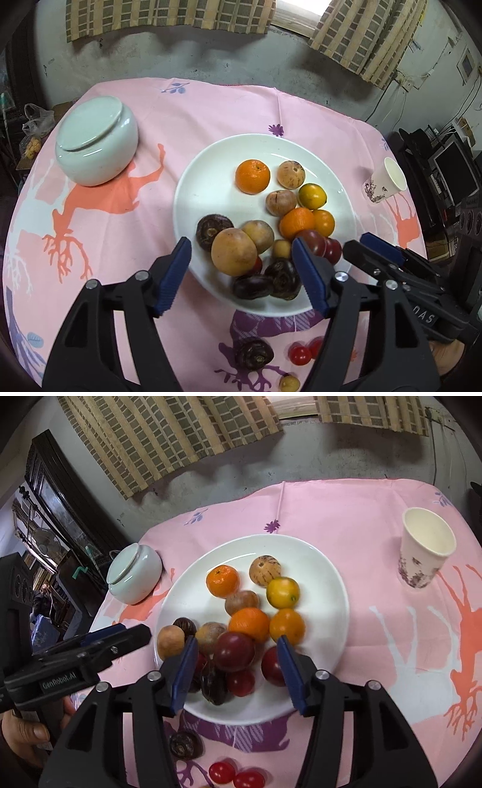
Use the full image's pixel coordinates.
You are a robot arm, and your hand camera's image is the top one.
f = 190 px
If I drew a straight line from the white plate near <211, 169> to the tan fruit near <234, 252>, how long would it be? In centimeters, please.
13.0cm

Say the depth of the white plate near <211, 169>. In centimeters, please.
25.0cm

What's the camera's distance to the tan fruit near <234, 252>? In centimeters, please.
15.5cm

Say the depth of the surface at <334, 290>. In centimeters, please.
6.8cm

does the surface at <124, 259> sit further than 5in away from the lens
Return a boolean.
true

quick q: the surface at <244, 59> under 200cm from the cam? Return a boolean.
true

